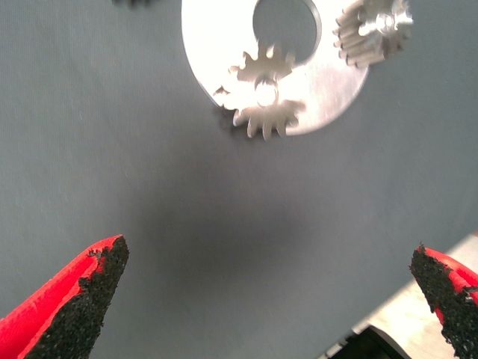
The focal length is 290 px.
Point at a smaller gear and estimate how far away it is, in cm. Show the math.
Position in the image: (374, 29)
Opposite edges: (335, 33), (410, 33)
Apparent span = 410 - 335 = 75 px
True span ~ 4.7 cm
Depth = focal length * true span / apparent span = 290 * 4.7 / 75 = 18.2 cm
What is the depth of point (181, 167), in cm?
19.2
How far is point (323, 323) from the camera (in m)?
0.258
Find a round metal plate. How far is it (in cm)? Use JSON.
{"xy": [218, 29], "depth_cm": 17.9}
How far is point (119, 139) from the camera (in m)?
0.177
